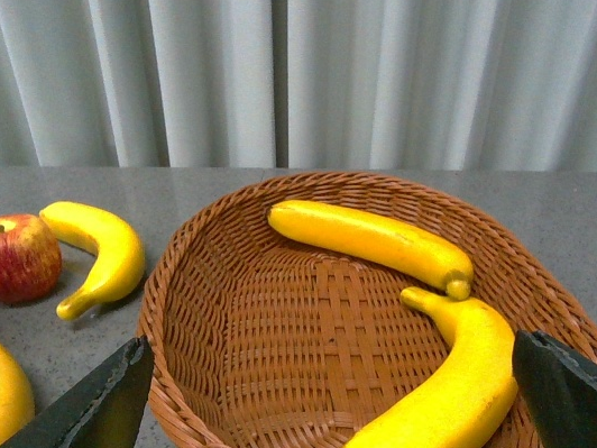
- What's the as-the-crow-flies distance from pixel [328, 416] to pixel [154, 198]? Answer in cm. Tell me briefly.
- Going straight from pixel [328, 416] to pixel [154, 198] covers 37.7 centimeters.
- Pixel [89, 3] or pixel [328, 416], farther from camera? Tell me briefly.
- Comparing how far pixel [89, 3] and pixel [328, 416] are from the camera, the farther is pixel [89, 3].
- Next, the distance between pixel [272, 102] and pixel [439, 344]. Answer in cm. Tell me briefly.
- The real-world distance between pixel [272, 102] and pixel [439, 344] is approximately 40.8 centimeters.
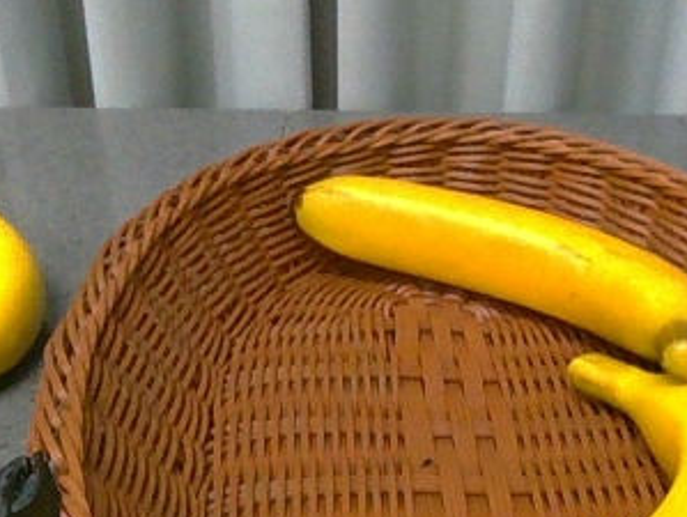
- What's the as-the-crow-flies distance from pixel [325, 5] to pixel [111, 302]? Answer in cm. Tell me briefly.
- Going straight from pixel [325, 5] to pixel [111, 302] covers 38.1 centimeters.
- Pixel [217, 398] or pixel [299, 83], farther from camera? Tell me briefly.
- Comparing how far pixel [217, 398] and pixel [299, 83] are from the camera, the farther is pixel [299, 83].
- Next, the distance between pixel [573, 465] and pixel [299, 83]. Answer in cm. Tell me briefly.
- The real-world distance between pixel [573, 465] and pixel [299, 83] is approximately 39.5 centimeters.
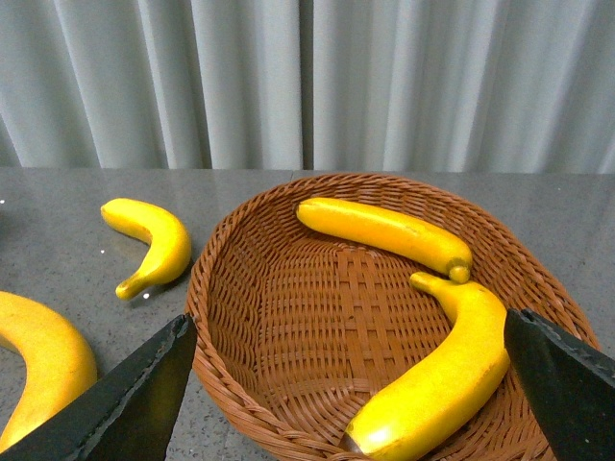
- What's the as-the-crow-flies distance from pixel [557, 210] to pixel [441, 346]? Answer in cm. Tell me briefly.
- Going straight from pixel [557, 210] to pixel [441, 346] covers 38.2 centimeters.
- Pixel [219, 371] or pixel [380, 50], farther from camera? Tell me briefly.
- Comparing how far pixel [219, 371] and pixel [380, 50] are from the camera, the farther is pixel [380, 50].
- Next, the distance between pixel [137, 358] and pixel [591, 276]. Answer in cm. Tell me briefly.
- The real-world distance between pixel [137, 358] and pixel [591, 276] is approximately 44.2 centimeters.
